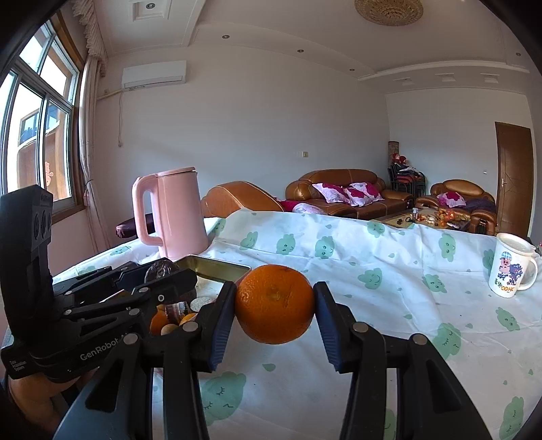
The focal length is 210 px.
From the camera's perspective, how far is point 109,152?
1.678 meters

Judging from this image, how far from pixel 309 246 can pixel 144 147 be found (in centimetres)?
234.7

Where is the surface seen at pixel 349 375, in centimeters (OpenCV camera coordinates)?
(7.6, 14.4, 16.3)

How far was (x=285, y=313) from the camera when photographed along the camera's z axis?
0.098 meters

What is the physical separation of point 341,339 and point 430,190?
427.4 cm

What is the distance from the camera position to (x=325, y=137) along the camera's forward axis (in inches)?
119.90

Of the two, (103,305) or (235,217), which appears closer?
(103,305)

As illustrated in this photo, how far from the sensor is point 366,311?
25.5cm

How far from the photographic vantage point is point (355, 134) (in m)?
3.335

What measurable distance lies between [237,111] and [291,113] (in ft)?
2.712

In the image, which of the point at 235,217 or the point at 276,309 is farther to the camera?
the point at 235,217

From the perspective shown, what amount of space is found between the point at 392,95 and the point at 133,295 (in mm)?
5389

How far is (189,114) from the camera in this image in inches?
80.94

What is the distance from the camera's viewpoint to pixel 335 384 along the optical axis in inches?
6.16

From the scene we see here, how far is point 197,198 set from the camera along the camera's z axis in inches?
19.39

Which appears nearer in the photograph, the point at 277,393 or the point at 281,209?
the point at 277,393

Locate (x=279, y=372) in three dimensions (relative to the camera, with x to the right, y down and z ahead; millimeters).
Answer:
(6, 143, 179)
